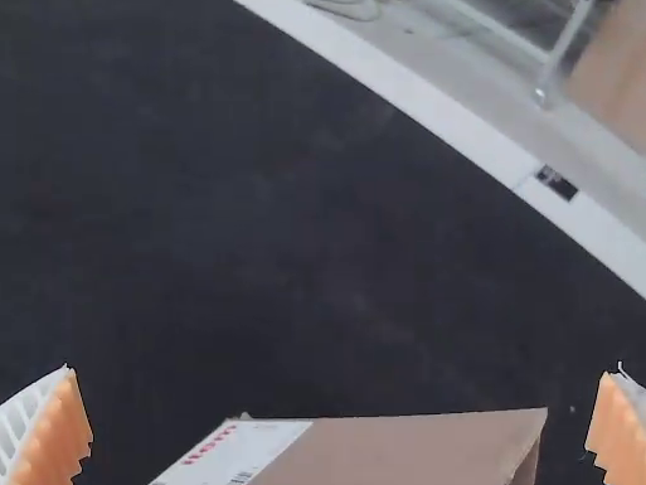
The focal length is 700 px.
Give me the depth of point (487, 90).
Its depth is about 277.7 centimetres.
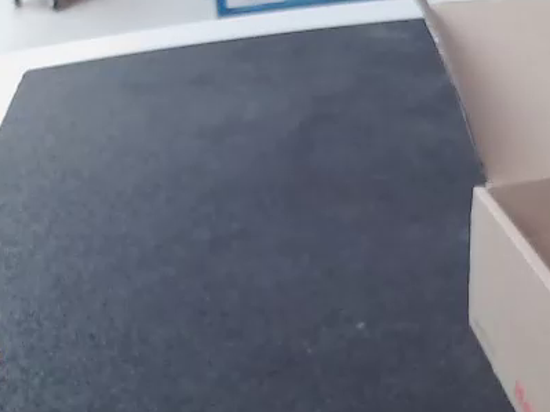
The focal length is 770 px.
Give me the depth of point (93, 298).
Its depth is about 47.3 centimetres.
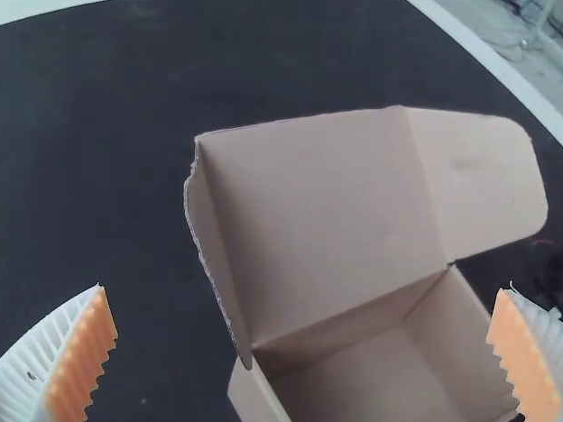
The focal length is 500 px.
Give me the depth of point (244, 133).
Its depth is about 28.6 centimetres.
